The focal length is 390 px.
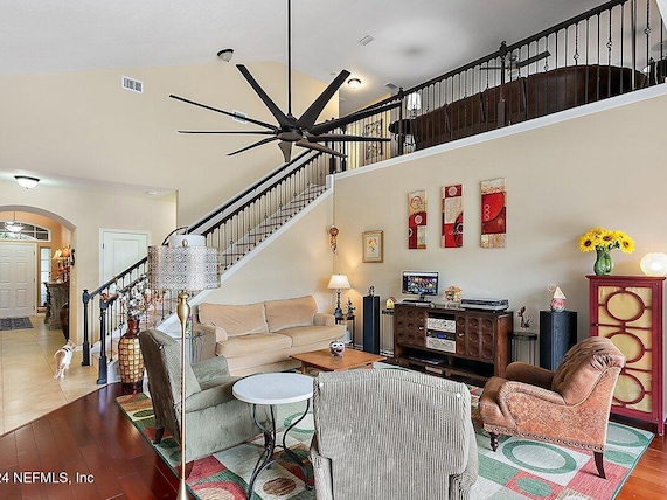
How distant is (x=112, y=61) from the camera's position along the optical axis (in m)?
5.83

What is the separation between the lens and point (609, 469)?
9.36 feet

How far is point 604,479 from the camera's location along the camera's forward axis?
8.90ft

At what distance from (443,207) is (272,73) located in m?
4.95

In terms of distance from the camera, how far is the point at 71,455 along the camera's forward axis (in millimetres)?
3161

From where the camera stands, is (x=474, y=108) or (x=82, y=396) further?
(x=474, y=108)

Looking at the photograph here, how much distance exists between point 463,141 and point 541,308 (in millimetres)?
2464

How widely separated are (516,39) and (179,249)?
7254mm

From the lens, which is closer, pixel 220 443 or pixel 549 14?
pixel 220 443

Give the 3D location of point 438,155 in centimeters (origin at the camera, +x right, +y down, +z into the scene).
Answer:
(157, -140, 574)

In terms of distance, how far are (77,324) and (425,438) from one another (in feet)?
24.1

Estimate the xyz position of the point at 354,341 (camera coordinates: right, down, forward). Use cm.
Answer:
(38, 166, 697)

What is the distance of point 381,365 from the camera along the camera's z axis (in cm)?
557

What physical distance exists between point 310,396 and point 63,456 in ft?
6.99

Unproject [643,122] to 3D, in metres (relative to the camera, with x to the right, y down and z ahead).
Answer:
(3.15, -1.30, 3.88)

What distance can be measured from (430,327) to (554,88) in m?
3.46

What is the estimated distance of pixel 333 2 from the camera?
231 inches

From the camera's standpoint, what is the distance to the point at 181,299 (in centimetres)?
244

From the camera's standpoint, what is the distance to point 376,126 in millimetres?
9174

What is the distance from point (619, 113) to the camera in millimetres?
4032

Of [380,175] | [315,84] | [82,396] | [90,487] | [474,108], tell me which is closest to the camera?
[90,487]

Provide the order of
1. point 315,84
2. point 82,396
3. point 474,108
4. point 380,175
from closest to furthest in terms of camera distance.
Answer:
point 82,396, point 474,108, point 380,175, point 315,84

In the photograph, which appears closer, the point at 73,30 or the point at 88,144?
the point at 73,30
